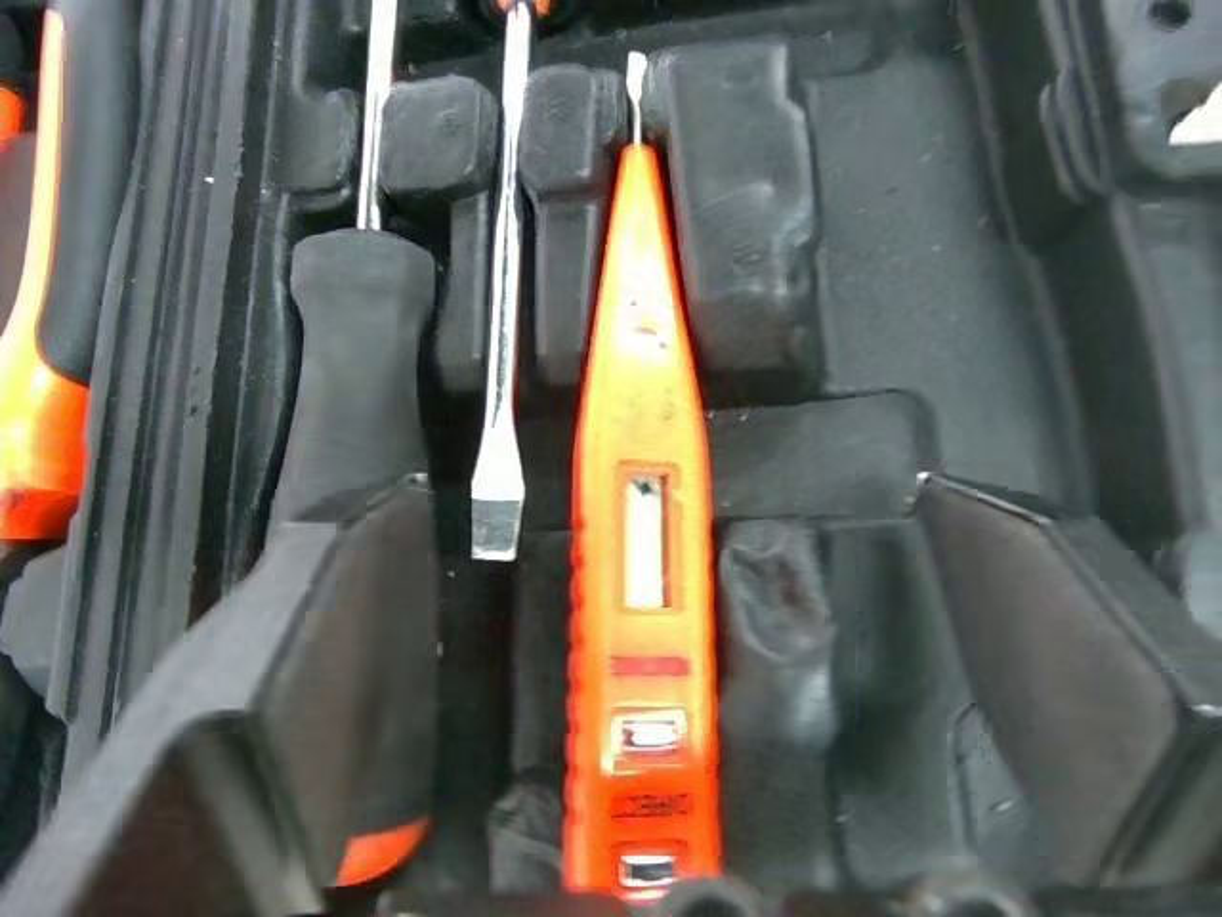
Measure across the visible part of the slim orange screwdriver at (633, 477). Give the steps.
Actual size ≈ 1.8 cm
Edges: (575, 477), (709, 477)
Size in the image = 709 − 575 = 134 px
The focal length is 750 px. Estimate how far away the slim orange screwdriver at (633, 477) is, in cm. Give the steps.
Depth = focal length × actual size ÷ size in the image = 750 × 1.8 ÷ 134 = 10.1 cm
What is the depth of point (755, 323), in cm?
10.5
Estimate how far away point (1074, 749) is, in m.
0.072
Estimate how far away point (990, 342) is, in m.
0.112
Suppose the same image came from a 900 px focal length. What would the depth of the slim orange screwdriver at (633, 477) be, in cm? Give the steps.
Depth = focal length × actual size ÷ size in the image = 900 × 1.8 ÷ 134 = 12.1 cm
